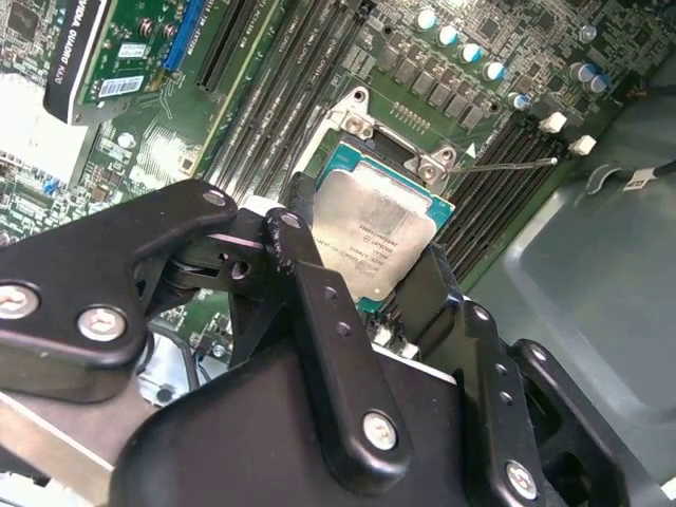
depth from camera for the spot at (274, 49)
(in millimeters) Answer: 201 mm
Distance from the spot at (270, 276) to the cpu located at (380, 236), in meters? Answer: 0.054 m
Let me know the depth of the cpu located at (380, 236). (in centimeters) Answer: 14.2 cm
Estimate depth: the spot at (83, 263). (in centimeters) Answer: 6.7 cm
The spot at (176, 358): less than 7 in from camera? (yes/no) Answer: no
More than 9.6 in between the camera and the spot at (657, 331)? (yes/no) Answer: no
